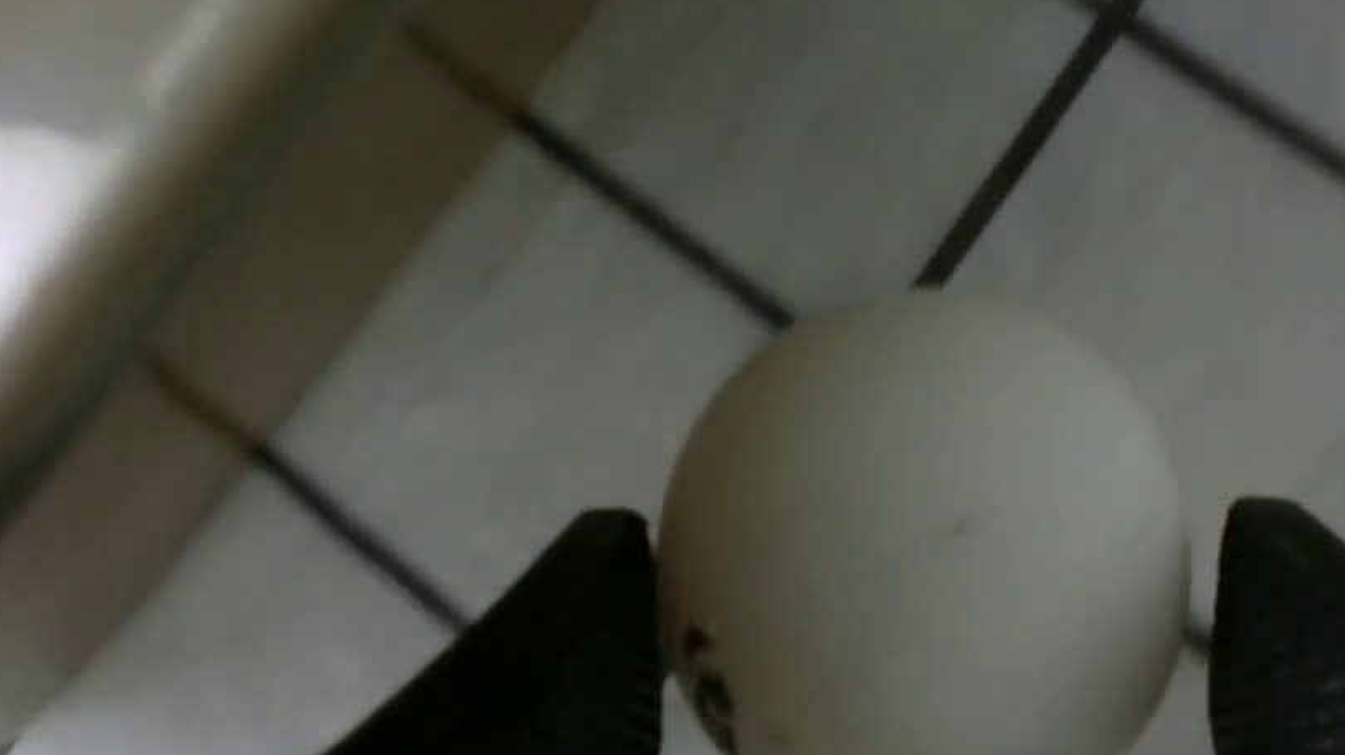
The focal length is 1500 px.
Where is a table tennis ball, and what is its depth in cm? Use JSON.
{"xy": [924, 562], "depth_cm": 9.9}
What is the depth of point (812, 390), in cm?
10.6
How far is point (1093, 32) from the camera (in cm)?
13.8
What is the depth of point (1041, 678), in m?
0.10
